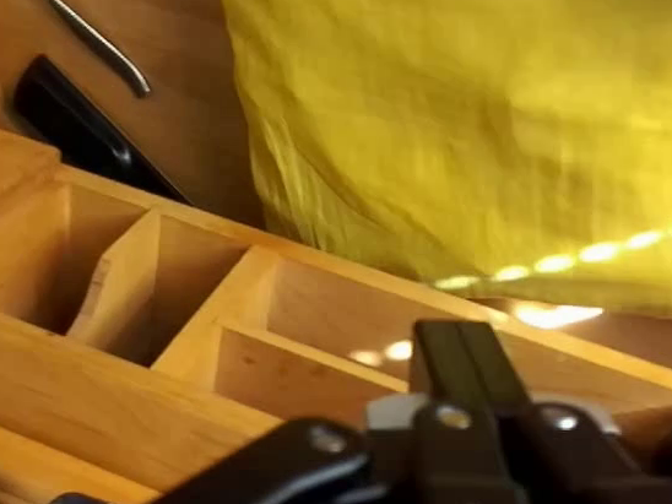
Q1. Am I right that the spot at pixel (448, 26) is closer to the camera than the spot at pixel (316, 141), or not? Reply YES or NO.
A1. YES

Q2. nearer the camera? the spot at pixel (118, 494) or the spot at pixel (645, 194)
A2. The spot at pixel (118, 494)

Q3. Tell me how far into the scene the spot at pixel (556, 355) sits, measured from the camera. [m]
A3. 0.527 m

